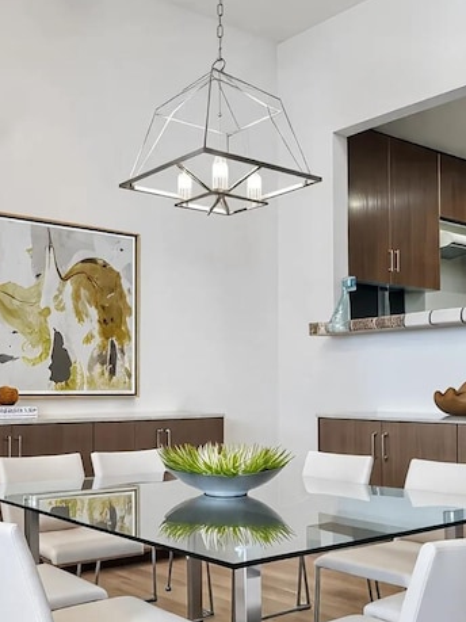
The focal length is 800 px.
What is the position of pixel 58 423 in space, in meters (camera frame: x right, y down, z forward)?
(-0.91, 0.59, 4.21)

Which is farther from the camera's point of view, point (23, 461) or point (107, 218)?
point (107, 218)

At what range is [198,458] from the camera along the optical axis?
2.42m

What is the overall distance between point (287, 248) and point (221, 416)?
1.50 meters

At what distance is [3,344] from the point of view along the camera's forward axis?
4.55 meters

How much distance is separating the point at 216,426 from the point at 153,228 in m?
1.38

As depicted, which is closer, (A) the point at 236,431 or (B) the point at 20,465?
(B) the point at 20,465

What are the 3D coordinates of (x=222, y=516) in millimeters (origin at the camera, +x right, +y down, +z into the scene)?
(-28, 556, 2135)

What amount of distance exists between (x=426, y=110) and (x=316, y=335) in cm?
171

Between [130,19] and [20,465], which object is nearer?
[20,465]

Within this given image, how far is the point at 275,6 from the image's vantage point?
5505 millimetres

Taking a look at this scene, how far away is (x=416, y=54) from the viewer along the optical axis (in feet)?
16.2

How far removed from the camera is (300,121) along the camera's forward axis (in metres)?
5.79

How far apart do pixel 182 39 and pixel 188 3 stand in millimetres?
231

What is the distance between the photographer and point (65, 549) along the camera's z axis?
2.89 m

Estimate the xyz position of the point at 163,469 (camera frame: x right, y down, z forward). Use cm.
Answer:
(-30, 68, 343)

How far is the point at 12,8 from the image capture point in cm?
483

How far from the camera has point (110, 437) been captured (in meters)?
4.41

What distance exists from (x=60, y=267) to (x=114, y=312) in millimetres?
440

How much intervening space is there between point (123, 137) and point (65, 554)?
3084 mm

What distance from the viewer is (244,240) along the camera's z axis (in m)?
5.81
